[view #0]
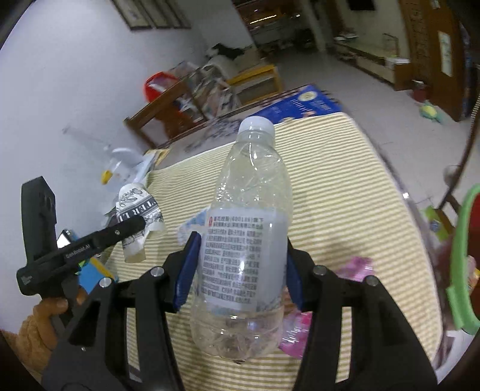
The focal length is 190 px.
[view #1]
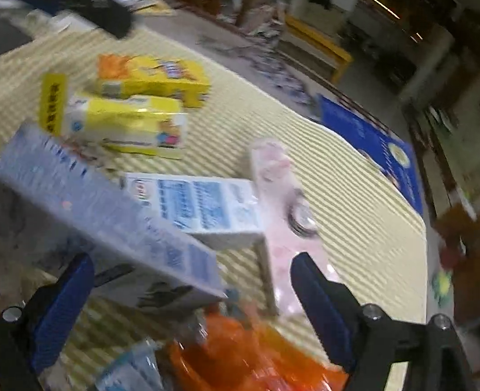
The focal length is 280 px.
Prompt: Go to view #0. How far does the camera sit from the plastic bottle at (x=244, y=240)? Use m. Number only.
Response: 0.095

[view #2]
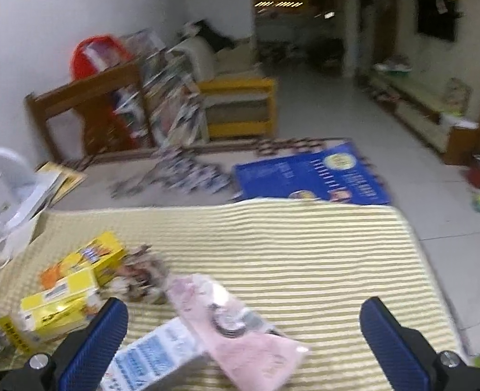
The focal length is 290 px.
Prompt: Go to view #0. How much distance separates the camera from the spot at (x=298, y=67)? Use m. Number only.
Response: 2.888

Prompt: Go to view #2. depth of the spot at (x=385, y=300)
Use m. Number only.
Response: 0.299

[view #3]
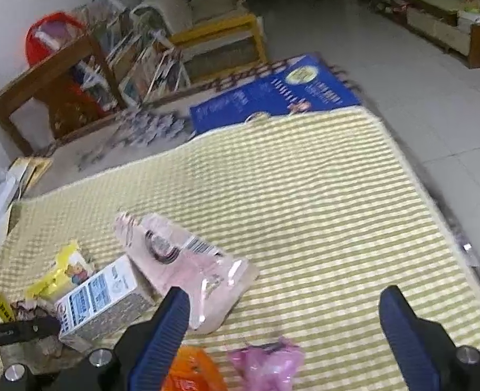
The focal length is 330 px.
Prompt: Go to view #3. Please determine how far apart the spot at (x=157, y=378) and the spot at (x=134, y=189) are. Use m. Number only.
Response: 0.404

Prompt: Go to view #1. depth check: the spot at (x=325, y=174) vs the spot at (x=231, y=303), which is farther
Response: spot at (x=325, y=174)

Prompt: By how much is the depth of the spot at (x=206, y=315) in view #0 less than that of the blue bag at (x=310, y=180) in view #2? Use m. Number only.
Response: 0.413

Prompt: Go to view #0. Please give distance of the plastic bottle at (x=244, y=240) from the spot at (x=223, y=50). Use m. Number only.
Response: 3.557

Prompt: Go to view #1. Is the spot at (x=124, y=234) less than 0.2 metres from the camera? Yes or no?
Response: Yes.

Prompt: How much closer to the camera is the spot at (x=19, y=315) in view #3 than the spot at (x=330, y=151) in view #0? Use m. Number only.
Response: 0.086

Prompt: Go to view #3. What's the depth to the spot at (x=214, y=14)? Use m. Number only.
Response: 2.838

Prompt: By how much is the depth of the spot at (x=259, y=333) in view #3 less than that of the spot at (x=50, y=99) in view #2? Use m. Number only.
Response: 0.415

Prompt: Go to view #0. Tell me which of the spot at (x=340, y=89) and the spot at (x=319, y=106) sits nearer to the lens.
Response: spot at (x=319, y=106)

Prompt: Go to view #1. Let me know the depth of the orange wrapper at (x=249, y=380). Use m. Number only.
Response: 0.126

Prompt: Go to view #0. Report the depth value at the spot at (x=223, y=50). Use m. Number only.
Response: 2.619

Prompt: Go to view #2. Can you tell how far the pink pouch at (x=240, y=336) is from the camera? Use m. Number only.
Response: 0.242

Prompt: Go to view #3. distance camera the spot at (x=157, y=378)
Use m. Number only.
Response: 0.085

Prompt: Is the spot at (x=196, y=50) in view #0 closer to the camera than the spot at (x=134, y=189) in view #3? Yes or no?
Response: No.

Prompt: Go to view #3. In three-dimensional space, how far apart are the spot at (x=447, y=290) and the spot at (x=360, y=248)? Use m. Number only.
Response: 0.092

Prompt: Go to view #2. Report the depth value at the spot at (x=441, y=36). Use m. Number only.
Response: 2.030

